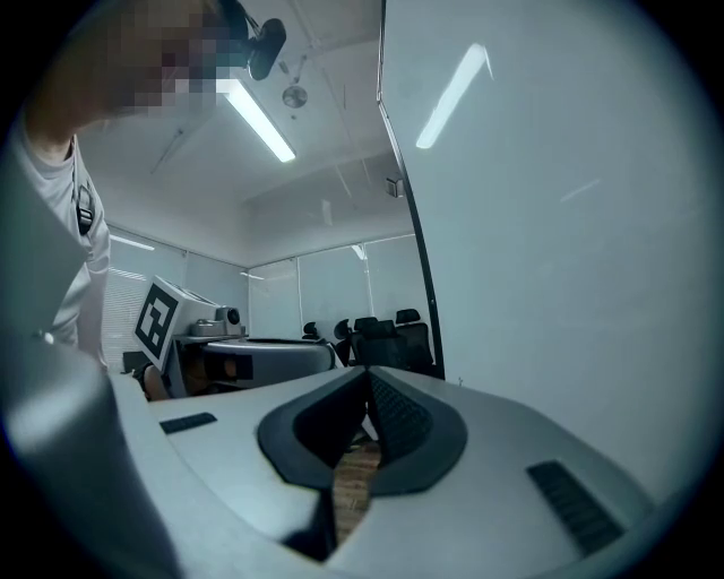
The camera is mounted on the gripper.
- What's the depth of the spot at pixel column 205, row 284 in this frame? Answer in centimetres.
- About 211.0 centimetres from the camera.
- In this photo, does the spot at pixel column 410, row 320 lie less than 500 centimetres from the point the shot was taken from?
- yes
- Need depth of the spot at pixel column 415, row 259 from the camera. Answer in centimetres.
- 246.2 centimetres or so.
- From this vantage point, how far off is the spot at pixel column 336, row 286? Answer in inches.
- It's roughly 103.5 inches from the lens.
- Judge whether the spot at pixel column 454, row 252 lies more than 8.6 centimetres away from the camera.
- yes
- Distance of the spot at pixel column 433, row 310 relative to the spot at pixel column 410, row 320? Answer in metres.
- Estimated: 2.183 metres.
